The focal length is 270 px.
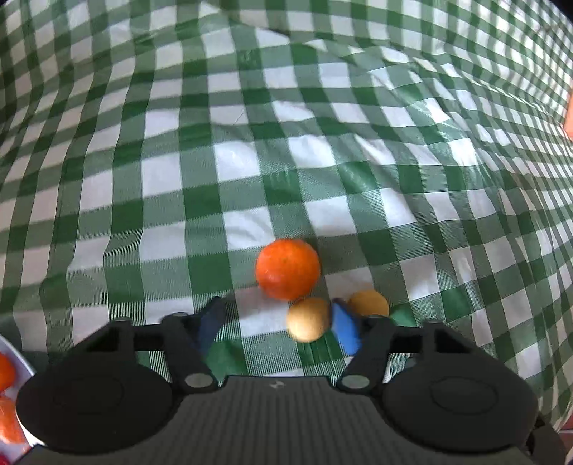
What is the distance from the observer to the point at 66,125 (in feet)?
0.653

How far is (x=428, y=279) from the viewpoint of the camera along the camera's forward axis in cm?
17.7

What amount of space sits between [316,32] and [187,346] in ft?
1.171

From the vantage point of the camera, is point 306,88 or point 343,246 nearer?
point 343,246

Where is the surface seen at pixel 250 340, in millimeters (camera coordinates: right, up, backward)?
(-17, -61, -151)

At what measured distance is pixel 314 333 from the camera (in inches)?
5.66

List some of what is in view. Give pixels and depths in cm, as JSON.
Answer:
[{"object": "orange", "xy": [287, 269], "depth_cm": 14.6}]

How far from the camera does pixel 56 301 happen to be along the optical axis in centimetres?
13.8

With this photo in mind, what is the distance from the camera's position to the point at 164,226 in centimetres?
17.2

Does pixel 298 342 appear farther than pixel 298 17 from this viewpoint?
No

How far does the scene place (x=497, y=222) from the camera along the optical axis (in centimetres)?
20.4

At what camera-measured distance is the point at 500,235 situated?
19.9 cm

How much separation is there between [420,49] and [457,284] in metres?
0.357

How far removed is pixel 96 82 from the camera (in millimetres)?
221

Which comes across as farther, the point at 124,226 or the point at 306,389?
the point at 124,226

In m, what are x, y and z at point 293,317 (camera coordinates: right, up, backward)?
(0.008, -0.044, -0.146)

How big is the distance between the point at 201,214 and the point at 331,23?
306mm

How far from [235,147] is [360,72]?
179 millimetres
